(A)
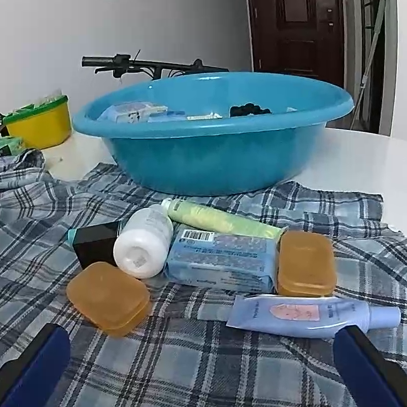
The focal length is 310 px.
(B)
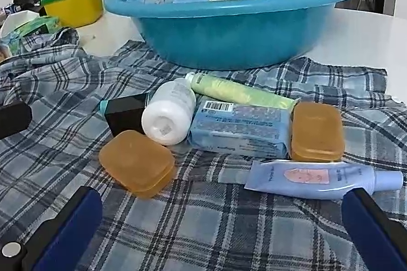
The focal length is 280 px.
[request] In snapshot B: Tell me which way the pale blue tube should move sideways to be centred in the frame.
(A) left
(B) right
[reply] (A)
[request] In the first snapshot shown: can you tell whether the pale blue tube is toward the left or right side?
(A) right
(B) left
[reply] (A)
